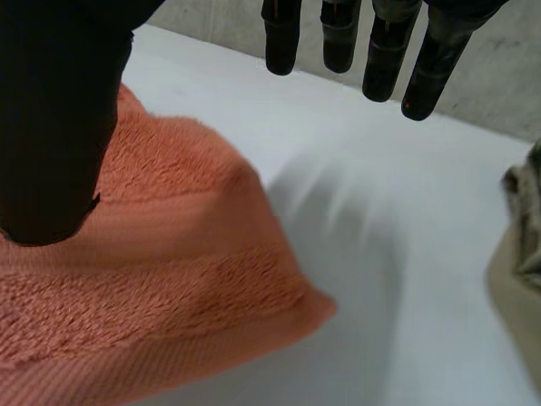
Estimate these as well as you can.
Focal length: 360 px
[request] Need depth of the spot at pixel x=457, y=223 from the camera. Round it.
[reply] 25 cm
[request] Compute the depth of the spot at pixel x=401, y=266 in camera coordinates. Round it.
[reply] 20 cm
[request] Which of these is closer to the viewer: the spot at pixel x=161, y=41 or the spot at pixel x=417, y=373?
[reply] the spot at pixel x=417, y=373
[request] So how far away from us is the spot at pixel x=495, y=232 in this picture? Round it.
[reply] 25 cm
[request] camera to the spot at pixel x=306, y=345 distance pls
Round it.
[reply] 15 cm
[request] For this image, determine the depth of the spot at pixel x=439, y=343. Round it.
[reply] 16 cm
